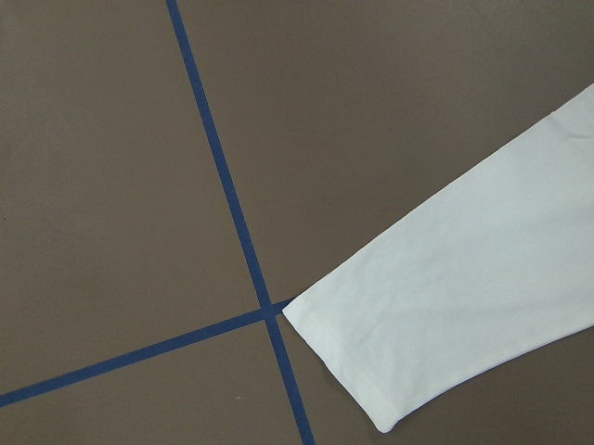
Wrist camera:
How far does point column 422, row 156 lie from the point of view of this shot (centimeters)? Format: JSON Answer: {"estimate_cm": 38.9}
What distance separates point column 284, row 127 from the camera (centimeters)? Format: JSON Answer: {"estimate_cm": 40.1}
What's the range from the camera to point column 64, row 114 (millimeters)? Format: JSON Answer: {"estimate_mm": 414}
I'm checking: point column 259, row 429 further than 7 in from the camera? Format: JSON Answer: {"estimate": true}
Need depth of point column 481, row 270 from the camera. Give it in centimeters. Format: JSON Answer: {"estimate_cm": 36.9}
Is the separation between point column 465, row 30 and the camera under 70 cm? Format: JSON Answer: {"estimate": true}
